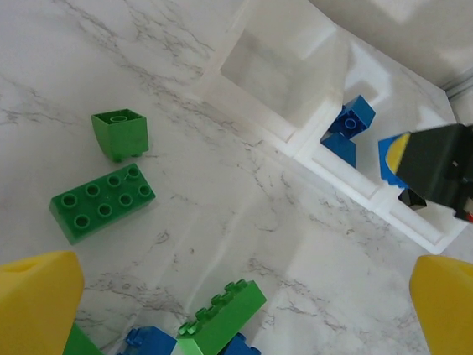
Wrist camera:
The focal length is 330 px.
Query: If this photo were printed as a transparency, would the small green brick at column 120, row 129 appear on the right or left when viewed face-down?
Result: right
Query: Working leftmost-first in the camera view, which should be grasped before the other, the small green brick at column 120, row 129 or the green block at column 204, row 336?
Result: the small green brick
